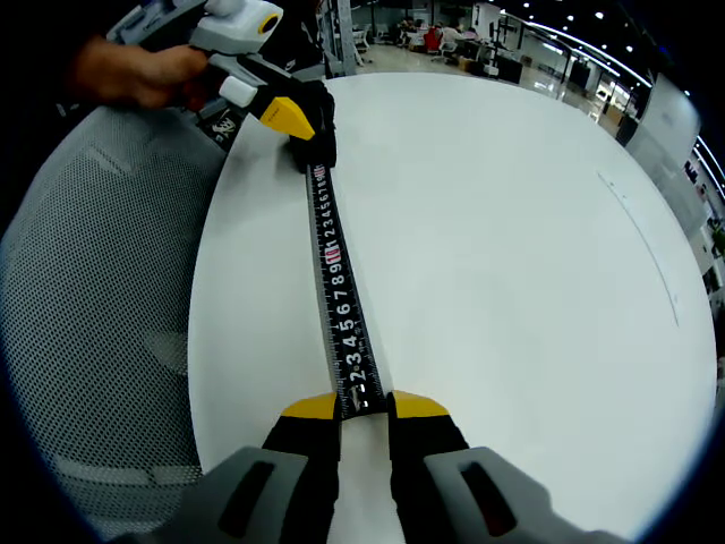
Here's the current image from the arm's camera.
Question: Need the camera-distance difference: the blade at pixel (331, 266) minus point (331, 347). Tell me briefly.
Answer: The blade at pixel (331, 266) sits 0.026 m further back.

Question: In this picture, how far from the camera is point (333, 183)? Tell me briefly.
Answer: Approximately 0.211 m.

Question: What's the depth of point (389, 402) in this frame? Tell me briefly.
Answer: I'd say 0.102 m.

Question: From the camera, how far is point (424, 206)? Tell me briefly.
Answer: Roughly 0.191 m from the viewpoint.

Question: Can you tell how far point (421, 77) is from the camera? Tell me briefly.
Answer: Depth: 0.399 m.

